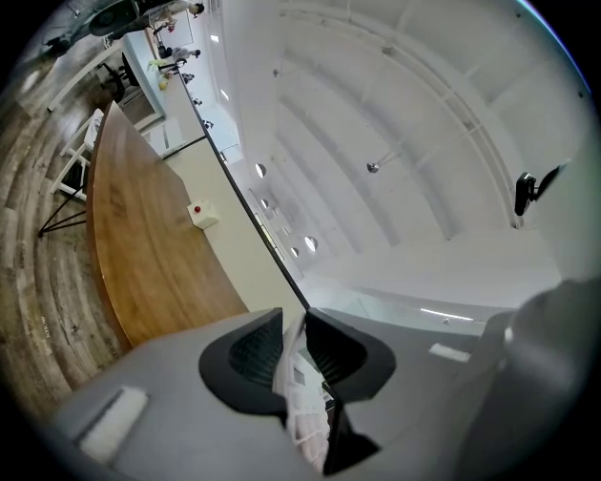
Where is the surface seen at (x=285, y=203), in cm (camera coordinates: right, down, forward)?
(-62.2, -155.4, 595.1)

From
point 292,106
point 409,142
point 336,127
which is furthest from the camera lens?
point 292,106

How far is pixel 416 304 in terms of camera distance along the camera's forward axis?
1.774 metres

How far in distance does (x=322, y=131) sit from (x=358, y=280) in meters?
3.752

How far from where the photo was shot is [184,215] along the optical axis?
533 millimetres

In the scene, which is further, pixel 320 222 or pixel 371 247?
pixel 320 222

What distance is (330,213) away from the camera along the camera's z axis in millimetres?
4553

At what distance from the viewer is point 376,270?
9.850ft

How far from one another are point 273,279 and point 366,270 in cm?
314.8

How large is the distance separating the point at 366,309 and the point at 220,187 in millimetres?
4056

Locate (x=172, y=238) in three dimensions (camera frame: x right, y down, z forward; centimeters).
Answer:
(-39.5, -0.7, 35.6)

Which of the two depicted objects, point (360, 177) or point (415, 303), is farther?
point (360, 177)

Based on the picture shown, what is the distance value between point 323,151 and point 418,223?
2.842 metres

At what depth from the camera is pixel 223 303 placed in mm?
464

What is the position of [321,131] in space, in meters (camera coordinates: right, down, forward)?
(0.545, -2.731, 3.082)

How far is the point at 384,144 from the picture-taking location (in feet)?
6.919

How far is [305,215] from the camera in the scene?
17.877 ft

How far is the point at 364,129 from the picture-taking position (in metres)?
2.235

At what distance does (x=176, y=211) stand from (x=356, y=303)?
398.3 cm

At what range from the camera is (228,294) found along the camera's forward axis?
1.825 ft

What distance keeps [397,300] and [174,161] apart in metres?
3.303

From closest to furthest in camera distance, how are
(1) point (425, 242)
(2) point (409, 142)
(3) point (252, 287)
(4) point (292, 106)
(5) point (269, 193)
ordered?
(3) point (252, 287), (2) point (409, 142), (1) point (425, 242), (4) point (292, 106), (5) point (269, 193)

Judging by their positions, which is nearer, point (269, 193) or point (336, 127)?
point (336, 127)
